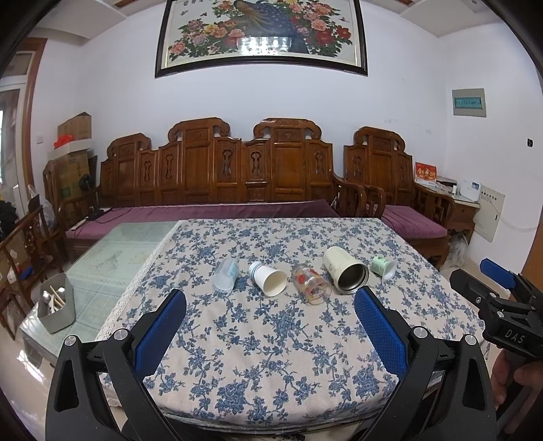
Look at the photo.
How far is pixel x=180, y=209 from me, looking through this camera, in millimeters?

1426

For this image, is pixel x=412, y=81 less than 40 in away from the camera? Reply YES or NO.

NO

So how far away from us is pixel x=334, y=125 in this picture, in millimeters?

1477

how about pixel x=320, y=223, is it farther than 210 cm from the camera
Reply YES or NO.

NO

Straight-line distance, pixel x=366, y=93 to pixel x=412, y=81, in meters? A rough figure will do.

0.60

